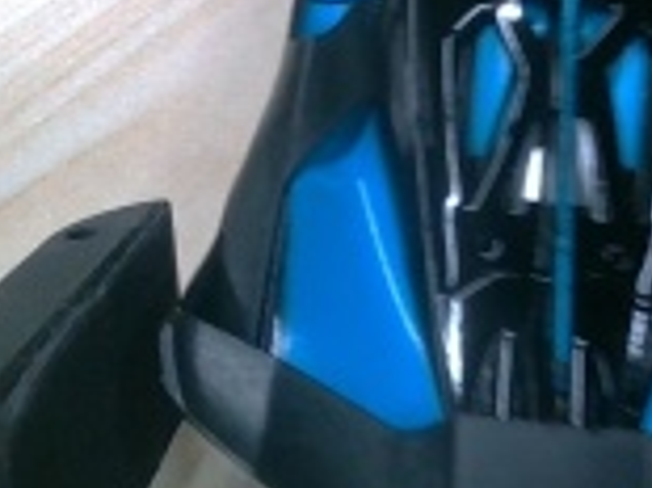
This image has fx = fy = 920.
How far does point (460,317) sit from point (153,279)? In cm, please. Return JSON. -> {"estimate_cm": 3.0}
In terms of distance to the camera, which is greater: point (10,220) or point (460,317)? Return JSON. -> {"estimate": "point (10,220)"}
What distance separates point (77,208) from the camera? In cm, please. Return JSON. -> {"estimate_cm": 12.7}
